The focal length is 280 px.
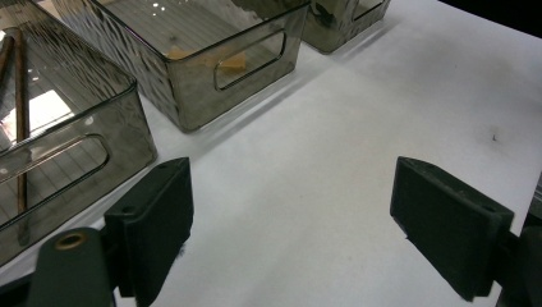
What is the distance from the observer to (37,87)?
0.845 ft

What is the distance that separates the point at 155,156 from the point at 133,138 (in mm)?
34

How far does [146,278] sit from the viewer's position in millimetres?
67

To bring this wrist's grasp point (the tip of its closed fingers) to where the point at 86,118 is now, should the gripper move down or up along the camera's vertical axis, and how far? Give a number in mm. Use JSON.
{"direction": "up", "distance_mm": 27}

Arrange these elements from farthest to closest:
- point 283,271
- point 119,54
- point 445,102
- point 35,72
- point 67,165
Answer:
point 445,102 > point 35,72 > point 119,54 > point 67,165 > point 283,271

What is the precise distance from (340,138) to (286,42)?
10.5 centimetres

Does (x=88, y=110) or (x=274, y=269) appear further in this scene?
(x=274, y=269)

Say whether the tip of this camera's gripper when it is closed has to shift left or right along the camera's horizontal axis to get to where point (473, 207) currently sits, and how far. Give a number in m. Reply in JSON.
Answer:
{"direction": "right", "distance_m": 0.040}

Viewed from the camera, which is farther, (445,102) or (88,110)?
(445,102)

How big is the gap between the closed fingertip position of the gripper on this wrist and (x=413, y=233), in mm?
48

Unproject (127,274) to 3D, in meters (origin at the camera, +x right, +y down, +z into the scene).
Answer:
(-0.034, 0.029, 0.065)

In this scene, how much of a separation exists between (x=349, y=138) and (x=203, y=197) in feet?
0.467

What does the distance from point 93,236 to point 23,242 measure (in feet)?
0.520

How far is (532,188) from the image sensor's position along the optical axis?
0.247 meters

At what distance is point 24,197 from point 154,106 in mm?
118

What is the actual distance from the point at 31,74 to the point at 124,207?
0.968 ft

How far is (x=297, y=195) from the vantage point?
0.220m

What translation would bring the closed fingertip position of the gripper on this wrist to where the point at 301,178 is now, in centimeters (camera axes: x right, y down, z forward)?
(1.5, 1.3, 11.6)

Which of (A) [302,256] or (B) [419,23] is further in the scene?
(B) [419,23]

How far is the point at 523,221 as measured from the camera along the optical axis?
0.226 metres

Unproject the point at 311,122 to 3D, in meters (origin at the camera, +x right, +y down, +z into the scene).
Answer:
(0.039, -0.031, 0.268)

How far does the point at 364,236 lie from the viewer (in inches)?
8.08

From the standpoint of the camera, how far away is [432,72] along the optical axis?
33.8cm

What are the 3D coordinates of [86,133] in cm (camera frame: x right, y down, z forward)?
(-10.6, -1.2, 15.8)

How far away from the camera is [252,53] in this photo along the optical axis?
319 mm

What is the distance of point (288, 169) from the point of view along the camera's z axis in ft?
0.768

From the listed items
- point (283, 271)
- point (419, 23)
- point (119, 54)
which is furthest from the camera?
point (419, 23)
